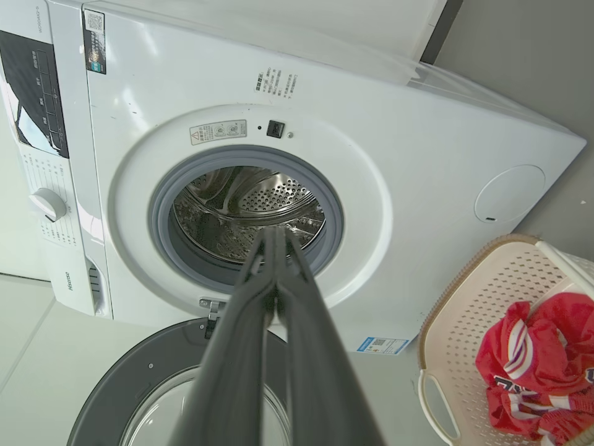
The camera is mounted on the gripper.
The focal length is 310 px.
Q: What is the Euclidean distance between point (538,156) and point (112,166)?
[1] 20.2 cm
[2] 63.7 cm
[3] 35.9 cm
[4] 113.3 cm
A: 2
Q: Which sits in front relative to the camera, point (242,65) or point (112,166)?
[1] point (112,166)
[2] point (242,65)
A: 2
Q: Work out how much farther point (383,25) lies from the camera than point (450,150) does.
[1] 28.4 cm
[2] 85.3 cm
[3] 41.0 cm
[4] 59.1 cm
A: 3
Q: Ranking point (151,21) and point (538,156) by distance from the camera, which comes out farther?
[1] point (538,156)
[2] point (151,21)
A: 1
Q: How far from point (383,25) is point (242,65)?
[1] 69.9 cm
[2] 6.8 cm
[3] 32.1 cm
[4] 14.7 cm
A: 1
